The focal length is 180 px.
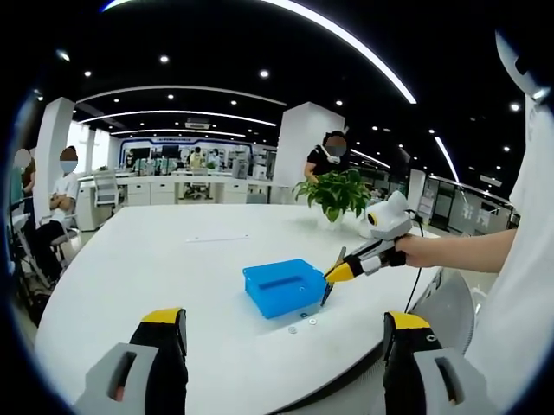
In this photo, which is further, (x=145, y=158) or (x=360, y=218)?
(x=145, y=158)

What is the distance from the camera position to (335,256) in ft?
2.121

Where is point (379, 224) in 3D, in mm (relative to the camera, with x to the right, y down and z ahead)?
(158, 1, 285)

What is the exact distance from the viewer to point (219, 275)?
43.1cm

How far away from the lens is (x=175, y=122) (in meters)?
4.507

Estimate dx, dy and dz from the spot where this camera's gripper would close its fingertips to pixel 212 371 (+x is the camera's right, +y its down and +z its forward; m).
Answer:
(-0.112, 0.156, 0.069)

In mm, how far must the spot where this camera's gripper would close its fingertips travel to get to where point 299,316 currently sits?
260

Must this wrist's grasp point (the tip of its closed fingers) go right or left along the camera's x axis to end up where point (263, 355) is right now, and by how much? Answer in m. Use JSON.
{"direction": "left", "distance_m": 0.041}

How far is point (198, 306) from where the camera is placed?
311 millimetres

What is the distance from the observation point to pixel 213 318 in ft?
0.957

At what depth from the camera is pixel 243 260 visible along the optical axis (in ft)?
1.729

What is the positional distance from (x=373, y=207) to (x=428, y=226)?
20.778 ft

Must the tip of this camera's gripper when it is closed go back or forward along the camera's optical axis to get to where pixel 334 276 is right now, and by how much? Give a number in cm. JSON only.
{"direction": "forward", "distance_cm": 17.8}

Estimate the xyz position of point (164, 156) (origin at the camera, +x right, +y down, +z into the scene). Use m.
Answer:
(-3.704, -2.021, 4.299)

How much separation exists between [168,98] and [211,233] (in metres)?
4.412

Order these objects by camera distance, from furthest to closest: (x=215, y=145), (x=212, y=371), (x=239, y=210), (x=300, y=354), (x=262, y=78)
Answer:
1. (x=215, y=145)
2. (x=262, y=78)
3. (x=239, y=210)
4. (x=300, y=354)
5. (x=212, y=371)

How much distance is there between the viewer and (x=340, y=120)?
3.265 m

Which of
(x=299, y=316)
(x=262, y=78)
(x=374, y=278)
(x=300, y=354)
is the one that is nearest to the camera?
(x=300, y=354)

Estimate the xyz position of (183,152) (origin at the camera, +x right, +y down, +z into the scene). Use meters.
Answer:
(-3.421, -2.369, 5.008)

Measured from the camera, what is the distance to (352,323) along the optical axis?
32.6 cm

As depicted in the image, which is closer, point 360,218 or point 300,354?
point 300,354

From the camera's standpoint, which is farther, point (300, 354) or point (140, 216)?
point (140, 216)

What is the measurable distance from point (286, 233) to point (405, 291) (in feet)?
1.772

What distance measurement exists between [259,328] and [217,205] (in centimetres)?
98.1

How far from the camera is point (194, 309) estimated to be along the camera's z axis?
0.979ft

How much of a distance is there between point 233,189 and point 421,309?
2.865 meters

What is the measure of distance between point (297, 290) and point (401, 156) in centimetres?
217.9
